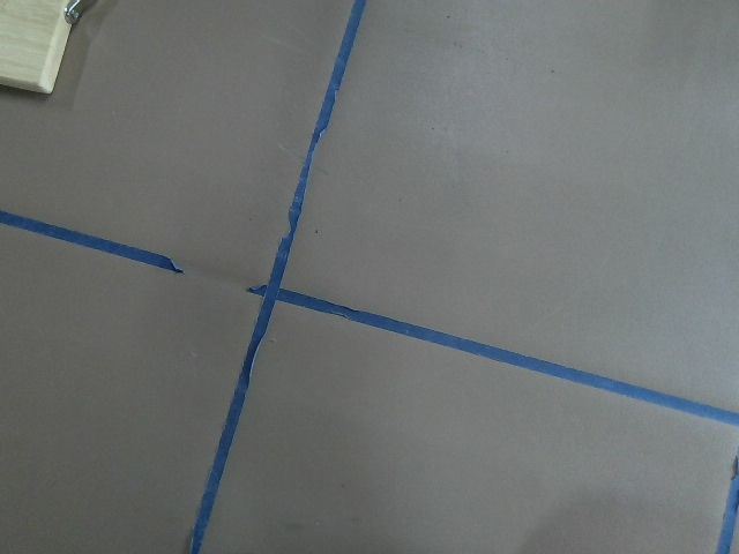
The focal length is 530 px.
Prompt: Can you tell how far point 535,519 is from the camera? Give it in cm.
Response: It's 42.0 cm away.

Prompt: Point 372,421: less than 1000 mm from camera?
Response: yes

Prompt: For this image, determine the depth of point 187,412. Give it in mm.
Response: The camera is 422 mm from point 187,412.

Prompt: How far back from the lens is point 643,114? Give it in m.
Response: I'd estimate 0.450 m.

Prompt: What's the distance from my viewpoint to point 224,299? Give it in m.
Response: Depth: 0.430 m.

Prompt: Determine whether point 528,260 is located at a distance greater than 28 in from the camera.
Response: no

